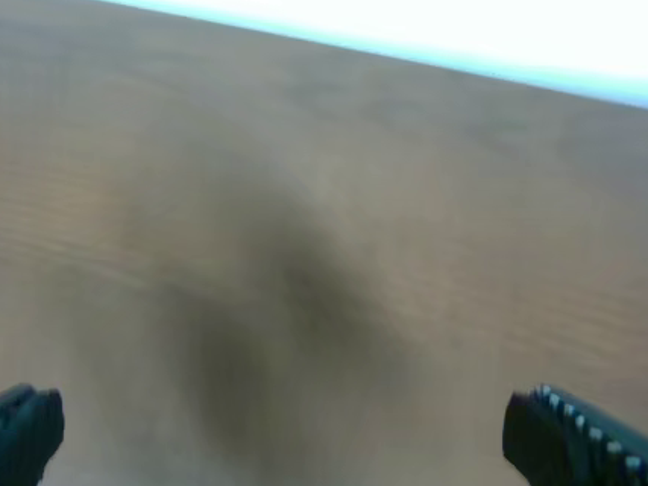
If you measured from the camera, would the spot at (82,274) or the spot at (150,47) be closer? The spot at (82,274).
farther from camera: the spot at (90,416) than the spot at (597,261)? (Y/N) N.
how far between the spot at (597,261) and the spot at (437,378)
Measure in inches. Around 8.0 inches.
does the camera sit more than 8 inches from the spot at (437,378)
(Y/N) Y.
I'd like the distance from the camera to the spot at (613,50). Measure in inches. Around 22.0 inches.
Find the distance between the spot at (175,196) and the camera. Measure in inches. Around 16.4 inches.
